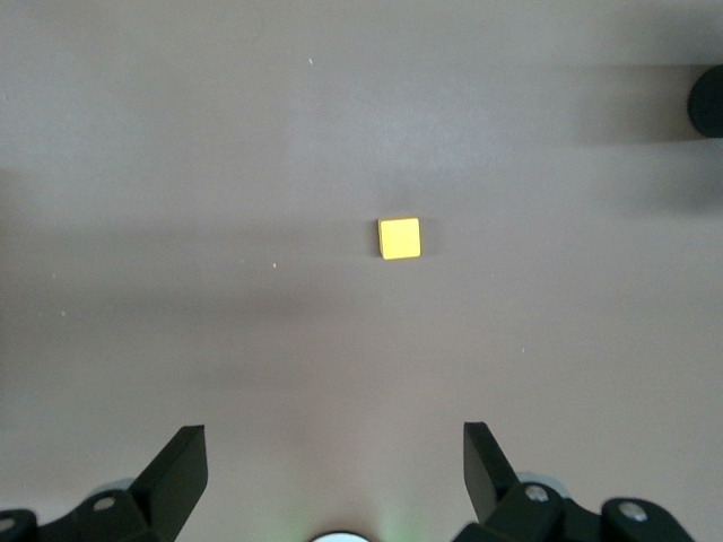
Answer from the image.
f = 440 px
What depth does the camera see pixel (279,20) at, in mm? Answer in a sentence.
The camera is 551 millimetres from pixel (279,20).
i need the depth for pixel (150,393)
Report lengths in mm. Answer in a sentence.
I'd estimate 654 millimetres.
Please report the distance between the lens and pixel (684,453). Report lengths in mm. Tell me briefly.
Depth: 704 millimetres.
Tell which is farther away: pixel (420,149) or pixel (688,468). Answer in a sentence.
Pixel (688,468) is the more distant one.
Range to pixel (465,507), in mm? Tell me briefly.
714 millimetres from the camera.
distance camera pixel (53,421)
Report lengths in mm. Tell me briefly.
Roughly 659 millimetres.
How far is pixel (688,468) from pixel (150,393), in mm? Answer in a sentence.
They're about 866 millimetres apart.
